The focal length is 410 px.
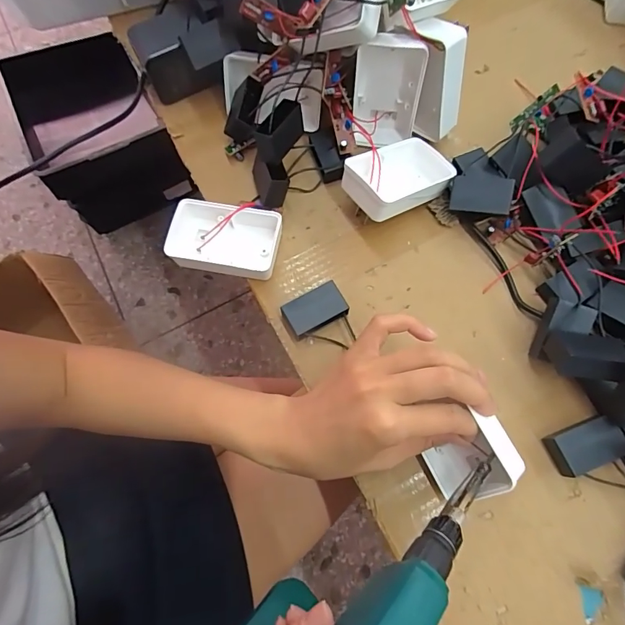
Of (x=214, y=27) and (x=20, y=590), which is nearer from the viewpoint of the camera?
(x=20, y=590)

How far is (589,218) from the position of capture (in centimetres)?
32.3

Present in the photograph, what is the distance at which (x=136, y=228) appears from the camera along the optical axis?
47.98 inches

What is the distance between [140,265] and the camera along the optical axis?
3.858ft

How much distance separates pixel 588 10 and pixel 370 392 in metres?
0.489

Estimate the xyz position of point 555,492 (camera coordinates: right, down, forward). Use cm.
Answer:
(17.4, 12.9, 29.5)

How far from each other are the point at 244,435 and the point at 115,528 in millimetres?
177

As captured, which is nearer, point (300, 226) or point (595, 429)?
point (595, 429)

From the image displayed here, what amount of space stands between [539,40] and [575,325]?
318mm

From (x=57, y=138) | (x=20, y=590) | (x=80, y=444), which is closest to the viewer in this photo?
(x=20, y=590)

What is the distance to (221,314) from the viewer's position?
113.3 cm

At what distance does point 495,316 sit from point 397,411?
0.148 metres

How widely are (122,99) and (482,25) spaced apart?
3.238ft

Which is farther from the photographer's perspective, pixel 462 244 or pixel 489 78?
pixel 489 78

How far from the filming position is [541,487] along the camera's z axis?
296 mm

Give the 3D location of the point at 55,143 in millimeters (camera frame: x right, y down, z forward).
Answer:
(-733, -481, 1171)

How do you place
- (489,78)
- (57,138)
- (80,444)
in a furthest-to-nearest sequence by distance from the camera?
1. (57,138)
2. (489,78)
3. (80,444)

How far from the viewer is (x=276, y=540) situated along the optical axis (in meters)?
0.421

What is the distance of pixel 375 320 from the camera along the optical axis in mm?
275

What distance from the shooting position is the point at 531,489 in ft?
0.970

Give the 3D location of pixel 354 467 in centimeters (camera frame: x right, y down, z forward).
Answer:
(2.7, 10.1, 26.9)

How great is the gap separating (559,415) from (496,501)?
0.081 m

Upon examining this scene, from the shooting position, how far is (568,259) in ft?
1.073
